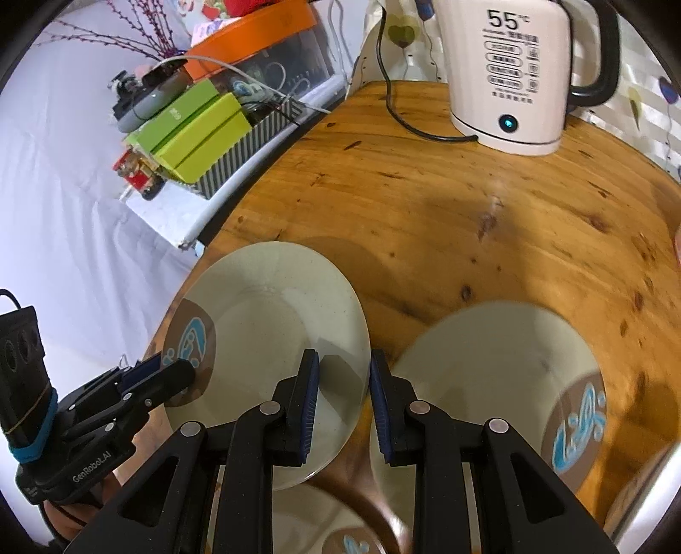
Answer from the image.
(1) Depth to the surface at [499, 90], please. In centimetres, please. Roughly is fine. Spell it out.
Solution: fifteen centimetres
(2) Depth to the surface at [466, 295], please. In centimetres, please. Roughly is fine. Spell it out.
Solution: sixteen centimetres
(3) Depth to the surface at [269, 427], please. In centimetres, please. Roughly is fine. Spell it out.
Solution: seven centimetres
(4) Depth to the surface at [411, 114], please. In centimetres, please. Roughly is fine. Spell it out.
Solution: twenty-eight centimetres
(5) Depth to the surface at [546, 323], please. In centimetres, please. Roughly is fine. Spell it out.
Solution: twelve centimetres
